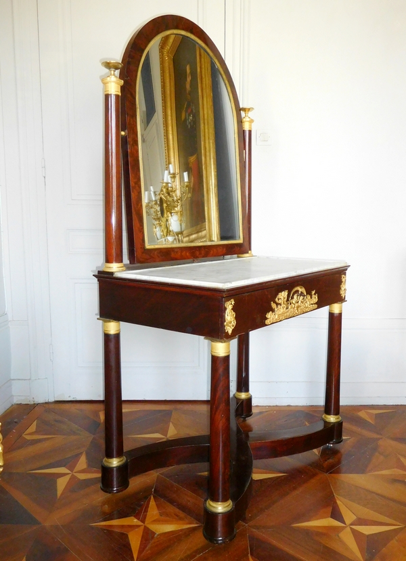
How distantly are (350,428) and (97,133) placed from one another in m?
2.08

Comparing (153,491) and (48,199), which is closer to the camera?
(153,491)

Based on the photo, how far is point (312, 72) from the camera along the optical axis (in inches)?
99.2

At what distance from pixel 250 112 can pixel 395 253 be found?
1.14 metres

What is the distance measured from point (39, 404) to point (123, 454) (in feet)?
3.47

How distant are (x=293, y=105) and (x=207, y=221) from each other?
1.01 m

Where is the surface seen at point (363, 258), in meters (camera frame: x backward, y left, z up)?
(-2.66, -0.92, 0.13)

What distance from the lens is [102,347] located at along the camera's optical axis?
270 cm

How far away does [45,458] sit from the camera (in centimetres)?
206

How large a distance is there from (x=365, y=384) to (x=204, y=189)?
5.14ft

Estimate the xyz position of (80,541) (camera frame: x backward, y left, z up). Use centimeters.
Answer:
(-152, 40, -86)

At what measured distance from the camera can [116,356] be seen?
1.74 meters

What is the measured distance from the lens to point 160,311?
5.09 ft

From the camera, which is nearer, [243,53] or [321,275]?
[321,275]

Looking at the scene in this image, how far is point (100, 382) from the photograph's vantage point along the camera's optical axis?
2.71 metres

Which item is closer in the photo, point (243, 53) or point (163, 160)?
point (163, 160)

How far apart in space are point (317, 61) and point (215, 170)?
1.01 metres

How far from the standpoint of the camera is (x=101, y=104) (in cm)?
254

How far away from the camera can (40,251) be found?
2605 mm

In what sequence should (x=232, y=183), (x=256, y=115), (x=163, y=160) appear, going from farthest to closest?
(x=256, y=115) → (x=232, y=183) → (x=163, y=160)

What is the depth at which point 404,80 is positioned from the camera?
2.54 m

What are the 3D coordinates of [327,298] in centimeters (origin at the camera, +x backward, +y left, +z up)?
(-193, -52, -8)

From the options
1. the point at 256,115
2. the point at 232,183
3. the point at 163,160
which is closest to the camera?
the point at 163,160
